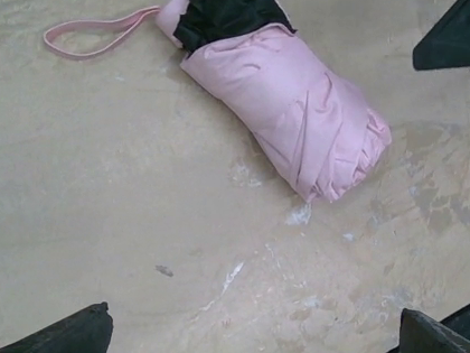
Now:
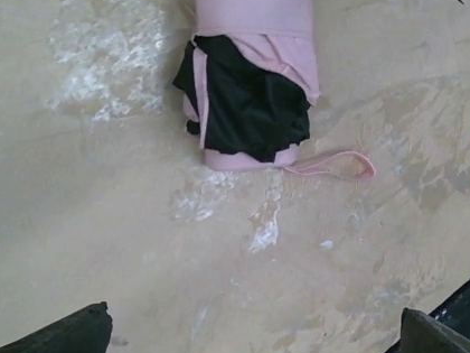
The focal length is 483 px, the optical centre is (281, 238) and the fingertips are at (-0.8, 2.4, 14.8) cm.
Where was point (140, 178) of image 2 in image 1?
[212, 140]
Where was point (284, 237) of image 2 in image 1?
[315, 220]
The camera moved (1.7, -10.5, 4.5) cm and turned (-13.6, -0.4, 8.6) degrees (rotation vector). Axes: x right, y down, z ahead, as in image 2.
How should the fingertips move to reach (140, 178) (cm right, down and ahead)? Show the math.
In image 1: (212, 140)
Lens distortion: small
Corrected for the turn = (212, 140) rotated by (13.6, 0.4, -8.6) degrees = (186, 25)
Disparity in y = 25 − 178 = -153 px
Pixels from centre = 25 − 238 = -213 px
Depth = (focal length × move down − pixels from centre × move ahead) ÷ disparity = (483 × (-10.5) − (-213) × 4.5) ÷ (-153) = (-5071.5 − (-958.5)) ÷ (-153) = -4113 ÷ (-153) = 26.9 cm
Right of the camera = (x − centre x) × depth ÷ focal length = (140 − 281) × 26.9 ÷ 483 = -7.9 cm
Down from the camera = (y − centre y) × depth ÷ focal length = (178 − 238) × 26.9 ÷ 483 = -3.3 cm
From the fingertips = (right, down, depth) − fingertips = (-7.9, -3.3, 26.9) − (-0.8, 2.4, 14.8) = (-7.1, -5.7, 12.1) cm
If I closed now, would that point be between the fingertips? no
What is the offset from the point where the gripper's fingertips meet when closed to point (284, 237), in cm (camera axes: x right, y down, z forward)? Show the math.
In image 1: (315, 220)
Lens distortion: small
Corrected for the turn = (315, 220) rotated by (13.6, 0.4, -8.6) degrees = (308, 97)
Disparity in y = 97 − 237 = -140 px
Pixels from centre = 97 − 238 = -141 px
Depth = (focal length × move down − pixels from centre × move ahead) ÷ disparity = (483 × (-10.5) − (-141) × 4.5) ÷ (-140) = (-5071.5 − (-634.5)) ÷ (-140) = -4437 ÷ (-140) = 31.7 cm
Right of the camera = (x − centre x) × depth ÷ focal length = (284 − 281) × 31.7 ÷ 483 = 0.2 cm
Down from the camera = (y − centre y) × depth ÷ focal length = (237 − 238) × 31.7 ÷ 483 = -0.1 cm
From the fingertips = (right, down, depth) − fingertips = (0.2, -0.1, 31.7) − (-0.8, 2.4, 14.8) = (1.0, -2.5, 16.9) cm
If I closed now, would that point be between the fingertips? no
